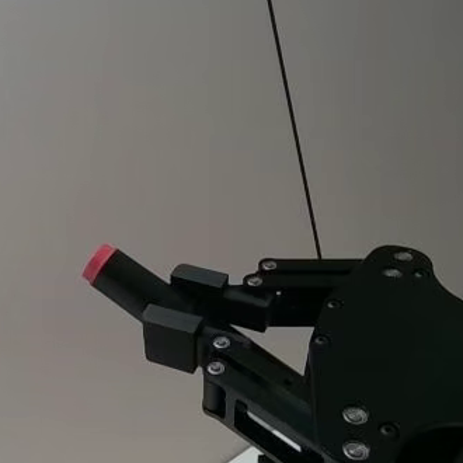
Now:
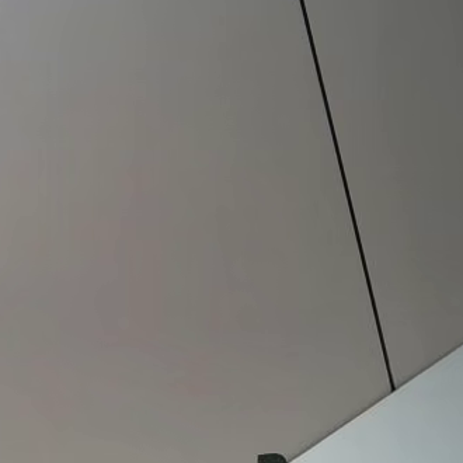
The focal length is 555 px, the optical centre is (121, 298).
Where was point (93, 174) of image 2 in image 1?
[39, 127]
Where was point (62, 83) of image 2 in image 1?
[6, 21]
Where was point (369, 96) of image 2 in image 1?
[325, 73]
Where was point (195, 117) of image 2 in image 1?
[151, 75]
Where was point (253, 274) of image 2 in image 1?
[208, 250]
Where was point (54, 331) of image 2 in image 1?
out of view
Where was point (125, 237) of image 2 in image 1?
[73, 201]
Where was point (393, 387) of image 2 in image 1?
hidden
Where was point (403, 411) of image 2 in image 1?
hidden
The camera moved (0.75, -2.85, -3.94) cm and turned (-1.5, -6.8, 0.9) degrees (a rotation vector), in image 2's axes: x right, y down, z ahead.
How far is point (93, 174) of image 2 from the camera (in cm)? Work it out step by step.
In image 1: (39, 127)
Lens distortion: small
Without the rotation = (39, 127) rotated by (1.5, 6.8, -0.9) degrees = (102, 114)
Disparity in y = 114 − 174 = -60 px
Pixels from centre = 114 − 298 = -184 px
Depth = (focal length × move down − pixels from centre × move ahead) / disparity = (555 × (-2.85) − (-184) × (-3.94)) / (-60) = (-1581.75 − 724.96) / (-60) = -2306.71 / (-60) = 38.4 cm
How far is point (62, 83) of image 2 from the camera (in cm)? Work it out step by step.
In image 1: (6, 21)
Lens distortion: small
Without the rotation = (6, 21) rotated by (1.5, 6.8, -0.9) degrees = (68, 9)
Disparity in y = 9 − 83 = -74 px
Pixels from centre = 9 − 298 = -289 px
Depth = (focal length × move down − pixels from centre × move ahead) / disparity = (555 × (-2.85) − (-289) × (-3.94)) / (-74) = (-1581.75 − 1138.66) / (-74) = -2720.41 / (-74) = 36.8 cm
